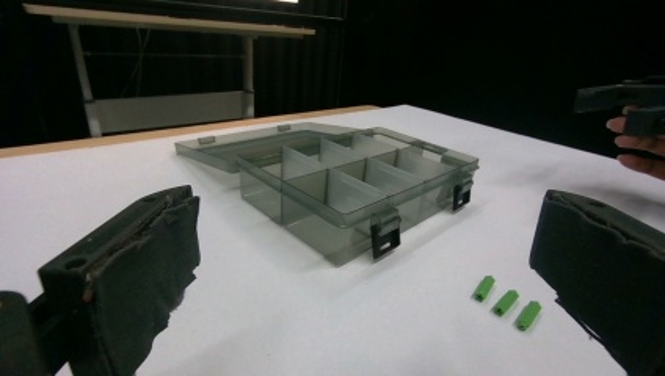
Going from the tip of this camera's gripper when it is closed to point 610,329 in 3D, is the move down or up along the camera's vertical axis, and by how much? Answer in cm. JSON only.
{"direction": "down", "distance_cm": 2.1}

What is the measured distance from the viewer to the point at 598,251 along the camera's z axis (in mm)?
71

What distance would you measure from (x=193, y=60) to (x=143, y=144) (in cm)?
181.6

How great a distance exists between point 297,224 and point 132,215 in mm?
184

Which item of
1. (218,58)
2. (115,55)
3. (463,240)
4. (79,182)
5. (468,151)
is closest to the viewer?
(463,240)

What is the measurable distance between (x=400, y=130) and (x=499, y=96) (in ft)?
1.35

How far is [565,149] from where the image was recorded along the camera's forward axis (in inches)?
21.26

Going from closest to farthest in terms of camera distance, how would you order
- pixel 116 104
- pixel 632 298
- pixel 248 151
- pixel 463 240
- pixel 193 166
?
1. pixel 632 298
2. pixel 463 240
3. pixel 193 166
4. pixel 248 151
5. pixel 116 104

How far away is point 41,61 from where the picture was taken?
4.535 ft

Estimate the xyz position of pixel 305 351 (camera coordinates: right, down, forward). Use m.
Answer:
(-0.014, 0.081, 0.168)

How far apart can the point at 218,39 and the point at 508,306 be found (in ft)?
7.17

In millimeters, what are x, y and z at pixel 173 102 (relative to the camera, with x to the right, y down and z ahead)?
(-795, -429, 1693)

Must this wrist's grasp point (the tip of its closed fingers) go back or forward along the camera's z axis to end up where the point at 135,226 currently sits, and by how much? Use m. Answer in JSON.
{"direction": "back", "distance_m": 0.046}

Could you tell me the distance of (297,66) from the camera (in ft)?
8.39

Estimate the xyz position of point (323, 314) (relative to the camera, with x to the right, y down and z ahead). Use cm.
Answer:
(-0.5, 7.1, 19.2)

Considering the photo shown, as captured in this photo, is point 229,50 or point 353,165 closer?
point 353,165

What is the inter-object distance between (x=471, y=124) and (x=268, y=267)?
54.4 centimetres

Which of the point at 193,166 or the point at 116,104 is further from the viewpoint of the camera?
the point at 116,104

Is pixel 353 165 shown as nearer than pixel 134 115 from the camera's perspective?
Yes

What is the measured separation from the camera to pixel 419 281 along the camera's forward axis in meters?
0.22

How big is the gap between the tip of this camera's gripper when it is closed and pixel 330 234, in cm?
11.9

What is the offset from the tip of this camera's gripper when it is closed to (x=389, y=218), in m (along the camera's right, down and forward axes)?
(0.030, 0.013, 0.122)

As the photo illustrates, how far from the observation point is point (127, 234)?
0.07 meters

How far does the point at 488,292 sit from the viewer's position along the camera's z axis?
216mm

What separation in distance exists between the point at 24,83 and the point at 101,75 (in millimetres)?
444

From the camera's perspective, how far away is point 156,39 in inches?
70.85

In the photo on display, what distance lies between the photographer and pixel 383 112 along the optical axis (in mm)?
681
